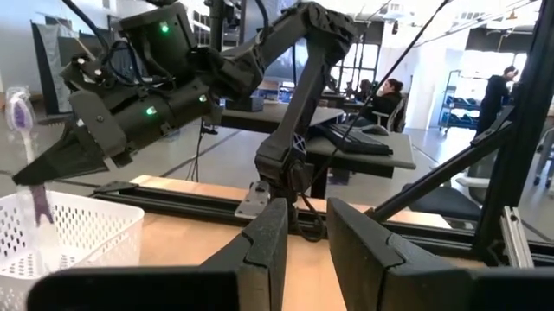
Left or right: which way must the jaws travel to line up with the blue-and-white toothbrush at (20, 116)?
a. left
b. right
a
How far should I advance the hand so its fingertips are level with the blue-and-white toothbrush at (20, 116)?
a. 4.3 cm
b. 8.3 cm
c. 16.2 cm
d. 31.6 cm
c
